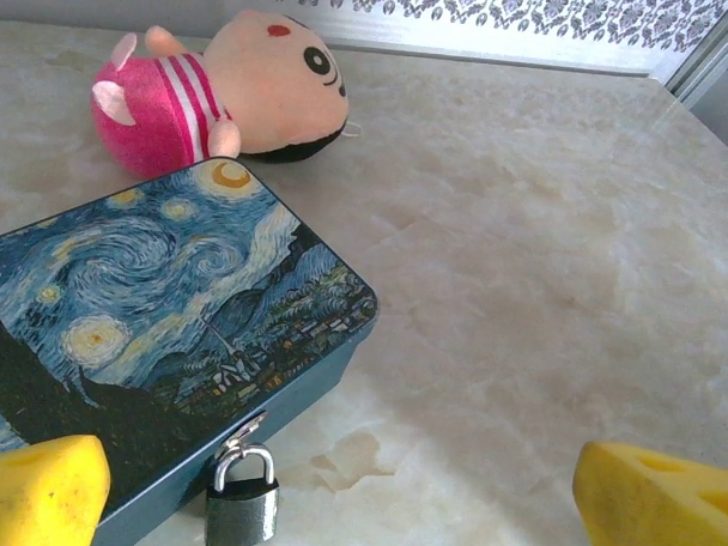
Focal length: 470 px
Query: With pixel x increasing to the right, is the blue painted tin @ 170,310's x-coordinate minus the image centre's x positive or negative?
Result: negative
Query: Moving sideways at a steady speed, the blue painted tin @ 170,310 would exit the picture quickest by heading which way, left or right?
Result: left
